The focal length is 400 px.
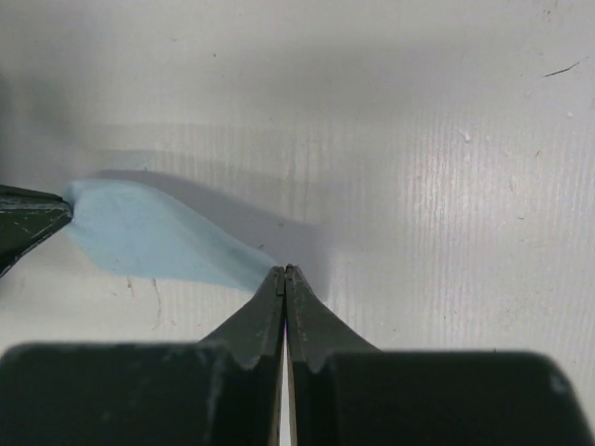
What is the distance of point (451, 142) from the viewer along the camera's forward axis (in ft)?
0.616

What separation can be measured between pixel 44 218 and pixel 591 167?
255 mm

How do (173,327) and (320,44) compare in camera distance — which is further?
(173,327)

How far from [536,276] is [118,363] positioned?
20.6 cm

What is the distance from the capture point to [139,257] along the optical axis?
8.94 inches

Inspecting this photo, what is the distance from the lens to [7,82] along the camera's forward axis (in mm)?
232

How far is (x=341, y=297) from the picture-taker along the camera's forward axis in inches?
8.49

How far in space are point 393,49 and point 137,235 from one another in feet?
0.539

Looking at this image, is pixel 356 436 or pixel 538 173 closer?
pixel 356 436

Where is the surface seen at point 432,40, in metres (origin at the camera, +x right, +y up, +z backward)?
(0.062, 0.084, -0.182)

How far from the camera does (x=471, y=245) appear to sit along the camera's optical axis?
0.194m

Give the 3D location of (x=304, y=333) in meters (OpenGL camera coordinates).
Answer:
(0.001, -0.023, -0.084)

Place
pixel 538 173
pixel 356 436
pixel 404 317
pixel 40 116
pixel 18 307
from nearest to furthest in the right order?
pixel 356 436, pixel 538 173, pixel 404 317, pixel 40 116, pixel 18 307

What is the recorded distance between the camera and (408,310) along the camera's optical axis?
0.207 metres

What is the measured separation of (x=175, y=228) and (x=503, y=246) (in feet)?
0.550

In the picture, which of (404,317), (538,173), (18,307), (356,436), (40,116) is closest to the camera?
(356,436)

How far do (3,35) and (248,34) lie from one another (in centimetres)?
15.0

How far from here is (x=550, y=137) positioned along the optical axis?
18.0cm

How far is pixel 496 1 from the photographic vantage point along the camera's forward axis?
175mm

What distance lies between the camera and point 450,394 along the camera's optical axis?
0.031 m

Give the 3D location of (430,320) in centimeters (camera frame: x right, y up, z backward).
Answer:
(6.9, -5.0, -20.5)

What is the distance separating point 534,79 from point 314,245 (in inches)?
5.06

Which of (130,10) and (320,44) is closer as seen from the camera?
(320,44)
